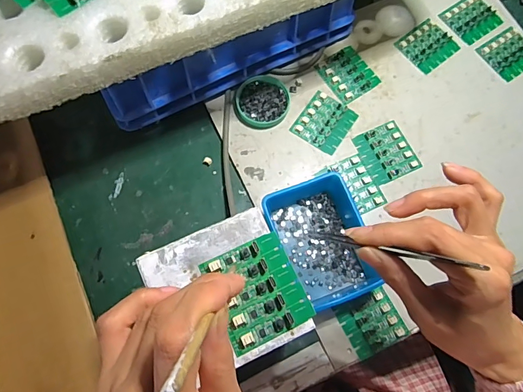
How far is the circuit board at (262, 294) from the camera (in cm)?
28.5
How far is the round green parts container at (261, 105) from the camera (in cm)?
49.2
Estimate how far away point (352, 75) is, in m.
0.51
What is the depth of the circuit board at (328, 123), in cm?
49.2
